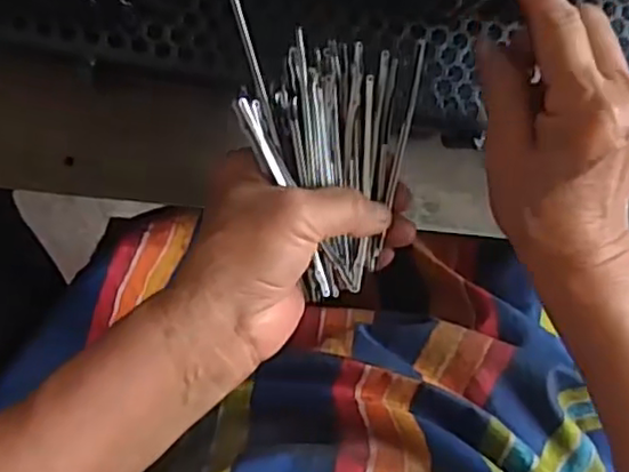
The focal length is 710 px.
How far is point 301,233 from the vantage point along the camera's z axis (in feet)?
1.033

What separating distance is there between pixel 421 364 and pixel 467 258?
0.091 m

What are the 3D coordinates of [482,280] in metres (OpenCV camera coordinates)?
(0.121, 0.032, 0.509)

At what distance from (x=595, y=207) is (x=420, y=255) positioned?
0.712 ft

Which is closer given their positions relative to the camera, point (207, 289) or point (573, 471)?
point (207, 289)

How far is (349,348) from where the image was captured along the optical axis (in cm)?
45.8

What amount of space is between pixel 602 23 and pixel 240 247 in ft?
0.616

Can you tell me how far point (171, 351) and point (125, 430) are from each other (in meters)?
0.039

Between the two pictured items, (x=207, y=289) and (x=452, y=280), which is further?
(x=452, y=280)

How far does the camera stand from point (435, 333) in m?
0.480

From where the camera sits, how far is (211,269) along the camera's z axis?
31.0cm

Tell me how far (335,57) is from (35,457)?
217 mm

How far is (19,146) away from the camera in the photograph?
0.445 m

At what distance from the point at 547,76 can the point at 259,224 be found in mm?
139

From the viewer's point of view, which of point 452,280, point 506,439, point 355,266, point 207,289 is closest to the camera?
point 207,289

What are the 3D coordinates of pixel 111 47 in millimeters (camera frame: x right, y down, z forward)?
(-103, -97, 368)

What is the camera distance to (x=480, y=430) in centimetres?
45.3

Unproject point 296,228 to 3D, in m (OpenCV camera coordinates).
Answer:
(-0.007, -0.004, 0.313)

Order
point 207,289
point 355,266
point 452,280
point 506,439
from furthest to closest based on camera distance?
point 452,280
point 506,439
point 355,266
point 207,289

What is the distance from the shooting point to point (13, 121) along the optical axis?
0.443 meters

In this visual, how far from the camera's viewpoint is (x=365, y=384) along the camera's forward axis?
0.461 metres

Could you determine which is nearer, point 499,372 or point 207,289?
point 207,289

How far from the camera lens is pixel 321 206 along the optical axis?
31.9cm
